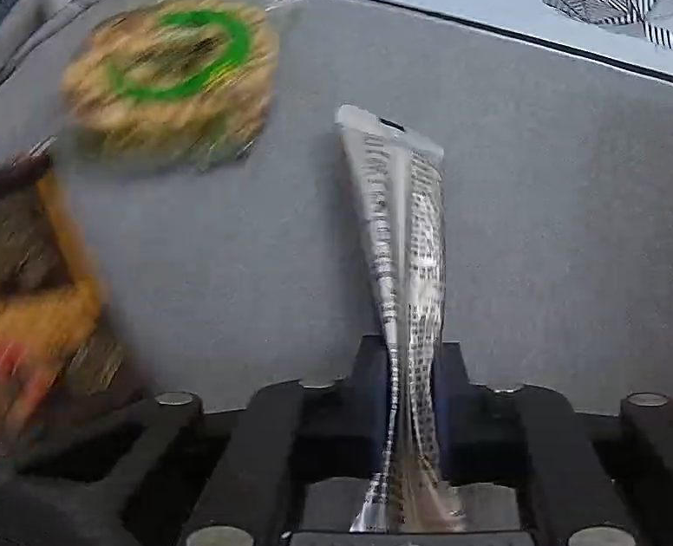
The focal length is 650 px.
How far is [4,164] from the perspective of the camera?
0.230m

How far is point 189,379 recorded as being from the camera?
0.601 feet

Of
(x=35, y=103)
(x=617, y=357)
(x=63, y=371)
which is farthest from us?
(x=35, y=103)

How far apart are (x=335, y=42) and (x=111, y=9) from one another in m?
0.116

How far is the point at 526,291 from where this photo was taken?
0.658ft

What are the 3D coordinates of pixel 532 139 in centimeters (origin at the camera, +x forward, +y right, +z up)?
(23.7, 7.5, 5.1)

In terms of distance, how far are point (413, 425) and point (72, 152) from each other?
175mm

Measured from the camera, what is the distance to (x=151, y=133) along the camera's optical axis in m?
0.211

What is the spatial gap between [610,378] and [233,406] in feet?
0.366

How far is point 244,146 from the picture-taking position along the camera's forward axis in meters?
0.228

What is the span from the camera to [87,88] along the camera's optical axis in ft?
0.717

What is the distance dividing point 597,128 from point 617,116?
0.014 metres

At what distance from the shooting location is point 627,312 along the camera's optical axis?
196 millimetres

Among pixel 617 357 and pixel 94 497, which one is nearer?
pixel 94 497

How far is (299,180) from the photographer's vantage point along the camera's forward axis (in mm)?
225

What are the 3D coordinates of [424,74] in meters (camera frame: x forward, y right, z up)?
(0.258, 0.036, 0.082)

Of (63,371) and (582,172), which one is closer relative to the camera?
(63,371)

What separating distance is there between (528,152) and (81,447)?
0.653ft

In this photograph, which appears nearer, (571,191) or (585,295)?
(585,295)

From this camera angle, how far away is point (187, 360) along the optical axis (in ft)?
0.613

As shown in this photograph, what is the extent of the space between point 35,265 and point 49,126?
84mm

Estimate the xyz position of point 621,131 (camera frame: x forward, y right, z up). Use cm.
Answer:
(24.1, 11.5, 5.7)

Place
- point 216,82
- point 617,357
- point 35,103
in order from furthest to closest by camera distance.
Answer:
point 35,103 > point 216,82 > point 617,357
